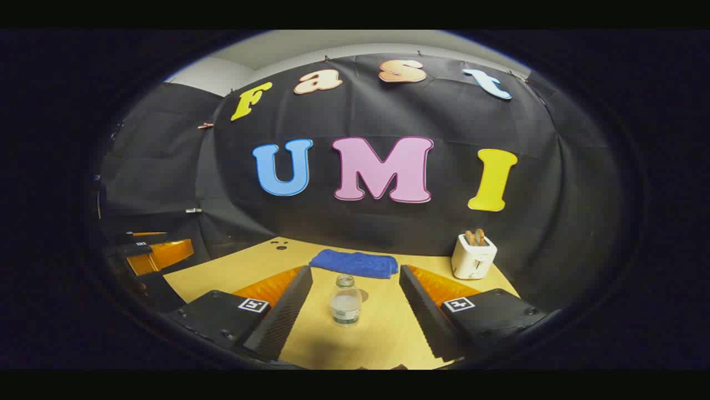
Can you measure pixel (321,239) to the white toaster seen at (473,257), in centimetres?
That's roughly 67.7 cm.
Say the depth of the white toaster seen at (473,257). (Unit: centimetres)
52.3 cm, roughly.
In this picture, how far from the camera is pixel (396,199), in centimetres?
Roughly 70.9 cm from the viewpoint.
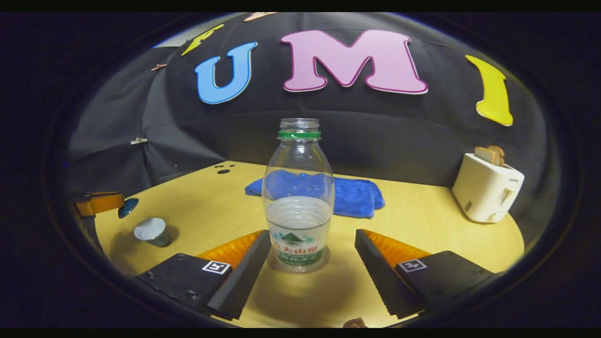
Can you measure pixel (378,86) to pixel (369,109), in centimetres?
That's roughly 8.8 cm.
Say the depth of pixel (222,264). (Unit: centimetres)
7.4 cm, roughly.
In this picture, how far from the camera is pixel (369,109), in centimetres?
Roughly 45.1 cm from the viewpoint.
